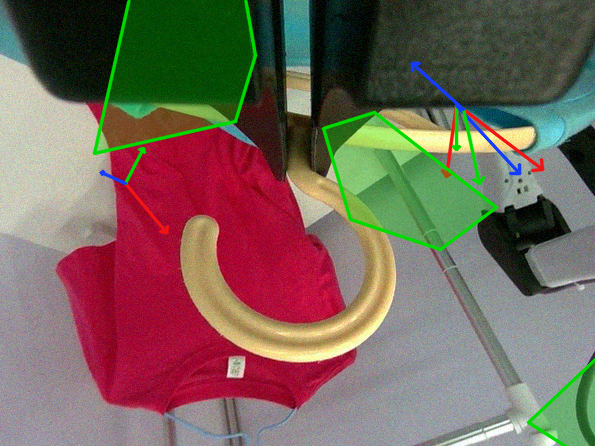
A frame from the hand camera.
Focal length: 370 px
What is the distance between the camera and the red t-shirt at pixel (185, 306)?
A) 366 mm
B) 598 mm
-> B
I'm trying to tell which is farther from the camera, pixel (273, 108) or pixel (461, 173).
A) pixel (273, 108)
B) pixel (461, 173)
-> B
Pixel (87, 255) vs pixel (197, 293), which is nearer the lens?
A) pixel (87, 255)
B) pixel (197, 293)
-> B
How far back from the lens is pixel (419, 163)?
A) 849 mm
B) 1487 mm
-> A
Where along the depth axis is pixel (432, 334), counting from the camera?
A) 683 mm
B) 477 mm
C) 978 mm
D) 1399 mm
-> A
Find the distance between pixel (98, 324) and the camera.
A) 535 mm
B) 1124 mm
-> A
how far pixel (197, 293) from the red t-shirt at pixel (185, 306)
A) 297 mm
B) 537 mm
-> B
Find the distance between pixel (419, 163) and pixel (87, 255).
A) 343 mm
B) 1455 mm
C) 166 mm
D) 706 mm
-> D
